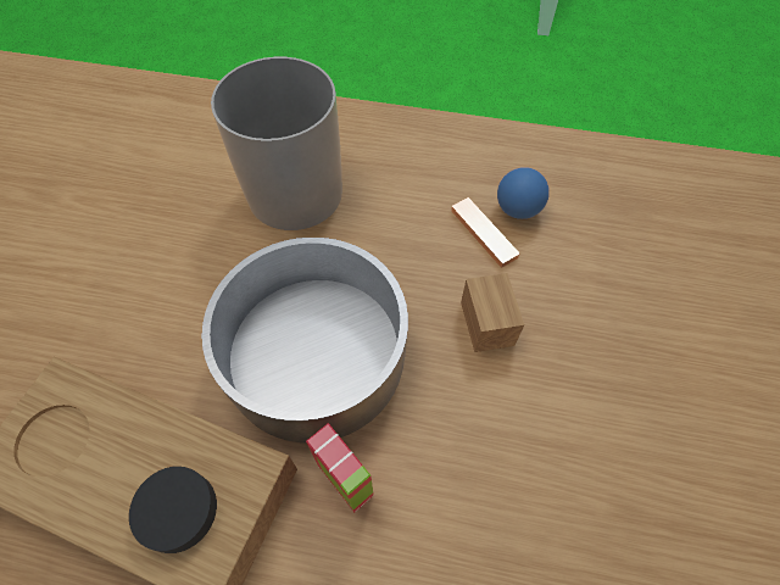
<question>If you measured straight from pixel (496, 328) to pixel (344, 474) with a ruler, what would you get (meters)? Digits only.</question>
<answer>0.137</answer>
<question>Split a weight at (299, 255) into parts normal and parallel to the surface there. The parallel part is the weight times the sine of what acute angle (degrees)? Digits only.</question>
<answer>90</answer>
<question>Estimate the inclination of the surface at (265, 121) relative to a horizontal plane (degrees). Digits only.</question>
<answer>88</answer>
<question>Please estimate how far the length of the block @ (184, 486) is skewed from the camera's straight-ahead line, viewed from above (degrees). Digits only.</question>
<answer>68</answer>
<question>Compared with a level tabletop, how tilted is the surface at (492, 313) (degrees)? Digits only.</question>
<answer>0</answer>
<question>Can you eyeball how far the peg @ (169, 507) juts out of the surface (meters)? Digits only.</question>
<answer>0.013</answer>
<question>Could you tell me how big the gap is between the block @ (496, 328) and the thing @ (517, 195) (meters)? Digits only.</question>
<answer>0.065</answer>
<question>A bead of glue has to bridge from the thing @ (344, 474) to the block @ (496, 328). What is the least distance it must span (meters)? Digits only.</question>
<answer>0.114</answer>
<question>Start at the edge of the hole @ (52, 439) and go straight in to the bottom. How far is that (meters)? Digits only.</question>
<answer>0.004</answer>
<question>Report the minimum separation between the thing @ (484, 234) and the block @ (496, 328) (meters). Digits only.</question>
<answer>0.026</answer>
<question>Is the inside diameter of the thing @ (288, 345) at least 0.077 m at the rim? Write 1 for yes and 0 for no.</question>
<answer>1</answer>
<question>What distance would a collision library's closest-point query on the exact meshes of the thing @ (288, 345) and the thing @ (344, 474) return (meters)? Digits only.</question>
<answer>0.006</answer>
